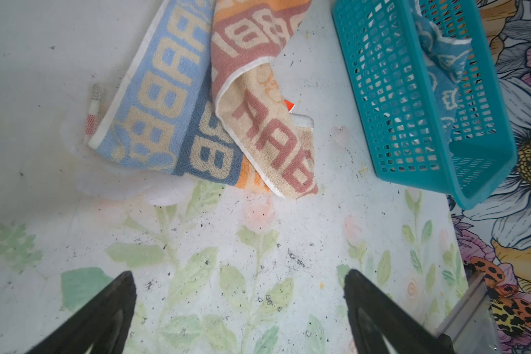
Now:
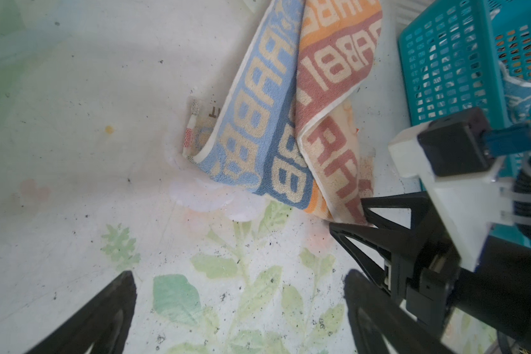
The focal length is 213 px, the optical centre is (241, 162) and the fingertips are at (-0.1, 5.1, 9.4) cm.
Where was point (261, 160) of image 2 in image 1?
[178, 140]
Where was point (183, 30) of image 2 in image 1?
[77, 14]
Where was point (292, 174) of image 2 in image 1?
[217, 151]
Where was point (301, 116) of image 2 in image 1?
[213, 88]
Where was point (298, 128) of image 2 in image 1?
[214, 101]
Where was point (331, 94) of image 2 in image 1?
[242, 59]
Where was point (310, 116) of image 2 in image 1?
[220, 84]
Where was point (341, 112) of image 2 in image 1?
[258, 83]
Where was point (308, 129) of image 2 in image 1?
[220, 99]
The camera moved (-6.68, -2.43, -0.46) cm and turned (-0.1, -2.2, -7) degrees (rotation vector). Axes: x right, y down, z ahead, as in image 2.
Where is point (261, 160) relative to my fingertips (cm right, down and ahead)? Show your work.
In image 1: (178, 140)
Lens distortion: small
With the camera's turn undone = (178, 140) rotated by (0.1, 2.2, 7) degrees = (190, 133)
Disparity in x = 190 - 261 = -71 px
Pixels from centre = 190 - 241 = -51 px
Depth = (focal length * move right - pixels from centre * move ahead) / disparity = (213 * (-6.68) - (-51) * (-0.46)) / (-71) = (-1422.84 - 23.46) / (-71) = -1446.3 / (-71) = 20.4 cm
Right of the camera = (x - centre x) * depth / focal length = (261 - 241) * 20.4 / 213 = 1.9 cm
Down from the camera = (y - centre y) * depth / focal length = (160 - 162) * 20.4 / 213 = -0.2 cm
From the fingertips = (right, down, depth) - fingertips = (1.9, -0.2, 20.4) - (-0.1, 5.1, 9.4) = (2.0, -5.3, 11.0) cm
If I closed now, would that point be between the fingertips? no
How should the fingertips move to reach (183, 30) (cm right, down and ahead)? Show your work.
In image 1: (77, 14)
Lens distortion: small
With the camera's turn undone = (77, 14) rotated by (0.1, 2.2, 7) degrees = (108, -1)
Disparity in x = 108 - 183 = -75 px
Pixels from centre = 108 - 241 = -133 px
Depth = (focal length * move right - pixels from centre * move ahead) / disparity = (213 * (-6.68) - (-133) * (-0.46)) / (-75) = (-1422.84 - 61.18) / (-75) = -1484.02 / (-75) = 19.8 cm
Right of the camera: about -5.4 cm
Down from the camera: about -11.5 cm
From the fingertips = (right, down, depth) - fingertips = (-5.4, -11.5, 19.8) - (-0.1, 5.1, 9.4) = (-5.3, -16.6, 10.4) cm
If I closed now, would that point be between the fingertips? no
